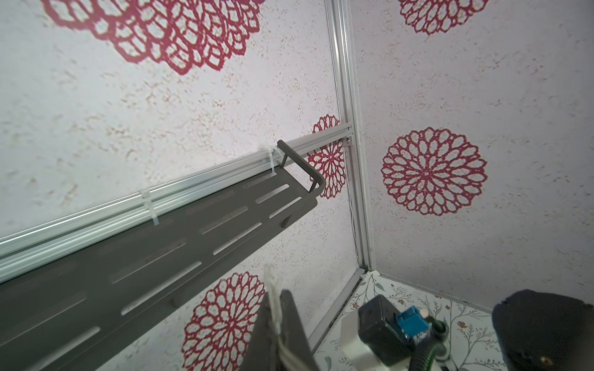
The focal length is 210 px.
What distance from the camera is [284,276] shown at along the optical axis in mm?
428

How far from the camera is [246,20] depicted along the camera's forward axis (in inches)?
12.85

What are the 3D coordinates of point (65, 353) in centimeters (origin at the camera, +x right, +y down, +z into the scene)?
(-14.8, 10.9, 14.1)

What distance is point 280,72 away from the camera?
37.3 cm

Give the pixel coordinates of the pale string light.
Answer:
[272, 288]

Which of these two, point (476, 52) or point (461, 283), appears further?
point (461, 283)

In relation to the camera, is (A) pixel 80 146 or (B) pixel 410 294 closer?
(A) pixel 80 146

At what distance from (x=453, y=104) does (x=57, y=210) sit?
0.64 meters

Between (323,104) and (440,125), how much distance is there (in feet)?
0.86

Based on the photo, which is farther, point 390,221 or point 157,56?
point 390,221

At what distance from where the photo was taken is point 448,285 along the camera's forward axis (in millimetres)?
556

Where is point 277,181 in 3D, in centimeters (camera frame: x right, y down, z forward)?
(-0.8, -0.3, 33.7)

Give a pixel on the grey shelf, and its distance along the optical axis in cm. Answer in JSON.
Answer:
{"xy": [160, 257], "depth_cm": 20.2}

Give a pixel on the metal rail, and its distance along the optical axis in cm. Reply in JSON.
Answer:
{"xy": [96, 221], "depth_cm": 19.8}

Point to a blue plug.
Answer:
(411, 323)

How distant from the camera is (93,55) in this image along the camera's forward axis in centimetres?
21.1

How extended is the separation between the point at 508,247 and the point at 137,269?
671 millimetres

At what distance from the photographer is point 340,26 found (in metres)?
0.47

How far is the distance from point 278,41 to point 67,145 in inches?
13.01

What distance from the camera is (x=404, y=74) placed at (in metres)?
0.47

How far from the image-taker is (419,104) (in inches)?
18.55
